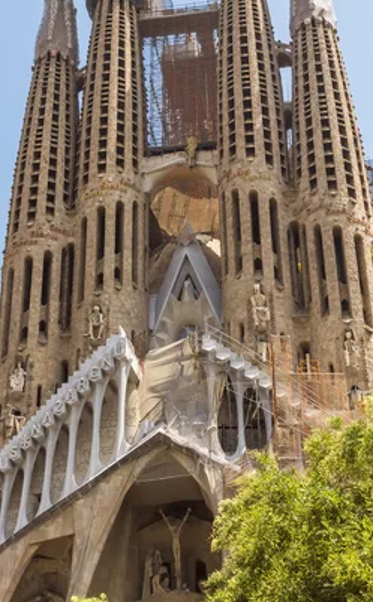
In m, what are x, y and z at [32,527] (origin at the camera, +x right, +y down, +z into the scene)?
(-4.25, 6.23, 27.02)

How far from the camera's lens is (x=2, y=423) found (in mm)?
31581

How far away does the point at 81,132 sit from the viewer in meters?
37.7

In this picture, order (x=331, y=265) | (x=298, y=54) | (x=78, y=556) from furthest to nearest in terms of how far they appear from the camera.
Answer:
(x=298, y=54), (x=331, y=265), (x=78, y=556)

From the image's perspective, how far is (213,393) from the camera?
27.9 m

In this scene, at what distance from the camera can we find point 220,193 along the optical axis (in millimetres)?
35055

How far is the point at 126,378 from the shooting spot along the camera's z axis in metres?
28.9

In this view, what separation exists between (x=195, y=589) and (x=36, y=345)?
9.80 meters

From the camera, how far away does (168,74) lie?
45610 mm

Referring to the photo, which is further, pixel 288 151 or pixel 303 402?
pixel 288 151

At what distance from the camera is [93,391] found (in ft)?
96.2

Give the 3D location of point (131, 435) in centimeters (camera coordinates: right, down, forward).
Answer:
(-164, 395, 2887)

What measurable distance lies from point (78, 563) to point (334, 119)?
1795cm

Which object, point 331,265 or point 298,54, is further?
point 298,54

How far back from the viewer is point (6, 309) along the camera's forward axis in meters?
34.2

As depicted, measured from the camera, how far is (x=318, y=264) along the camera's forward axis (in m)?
32.0

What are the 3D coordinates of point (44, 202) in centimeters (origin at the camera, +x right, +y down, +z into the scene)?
(-527, -363, 3569)

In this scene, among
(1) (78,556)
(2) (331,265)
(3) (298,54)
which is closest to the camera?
(1) (78,556)

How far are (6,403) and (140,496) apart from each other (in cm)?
629

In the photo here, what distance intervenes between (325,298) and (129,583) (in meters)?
10.7

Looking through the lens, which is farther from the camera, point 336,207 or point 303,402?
point 336,207

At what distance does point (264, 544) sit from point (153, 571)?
52.3 feet

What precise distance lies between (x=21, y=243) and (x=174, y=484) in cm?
1192
